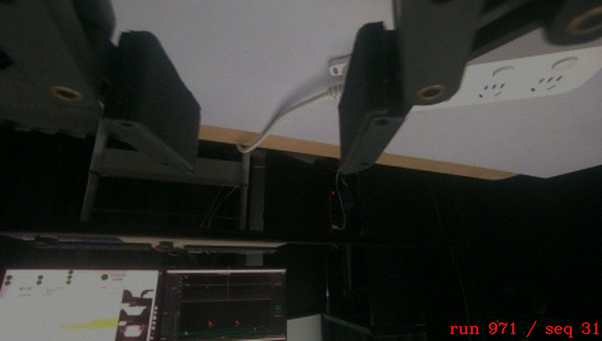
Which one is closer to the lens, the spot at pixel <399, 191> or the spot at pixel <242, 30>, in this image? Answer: The spot at pixel <242, 30>.
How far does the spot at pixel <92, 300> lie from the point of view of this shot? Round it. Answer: 1.4 m.
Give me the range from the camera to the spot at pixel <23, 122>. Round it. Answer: 2.1 m.
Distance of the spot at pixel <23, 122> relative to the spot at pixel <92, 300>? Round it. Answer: 1.4 m.
